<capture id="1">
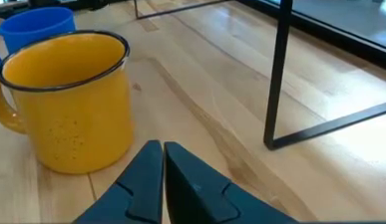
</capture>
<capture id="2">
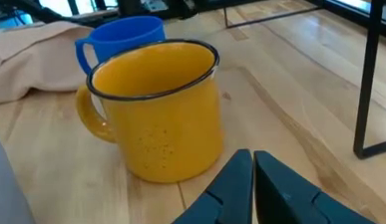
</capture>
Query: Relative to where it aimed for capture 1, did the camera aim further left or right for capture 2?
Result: left
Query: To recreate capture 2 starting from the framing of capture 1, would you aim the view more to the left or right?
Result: left
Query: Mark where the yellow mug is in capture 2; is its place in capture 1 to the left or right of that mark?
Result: left
